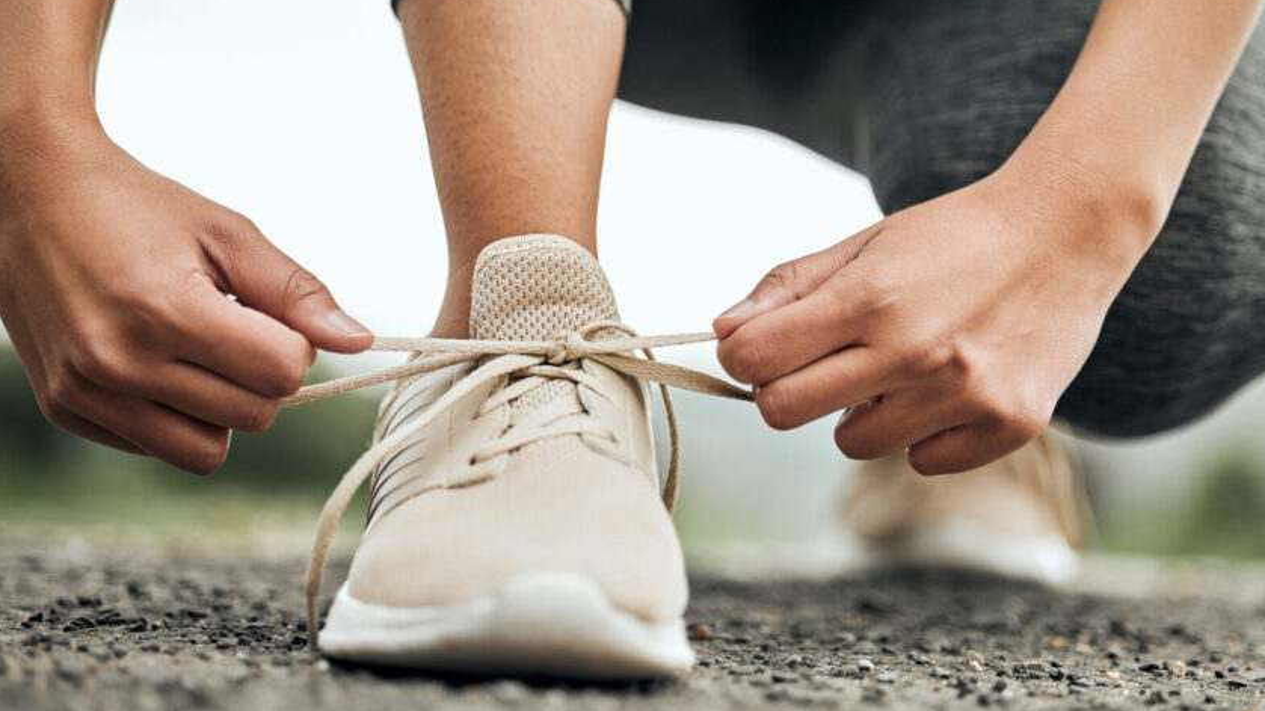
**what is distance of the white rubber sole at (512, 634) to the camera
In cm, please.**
46.7 cm from the camera.

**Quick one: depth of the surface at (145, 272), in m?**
That's 0.506 m.

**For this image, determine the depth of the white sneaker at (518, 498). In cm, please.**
Depth: 51.2 cm.

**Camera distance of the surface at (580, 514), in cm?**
I'd estimate 50.4 cm.

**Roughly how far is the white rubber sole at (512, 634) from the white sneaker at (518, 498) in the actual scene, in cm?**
Approximately 5.5 cm.

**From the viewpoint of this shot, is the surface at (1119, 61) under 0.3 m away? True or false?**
false

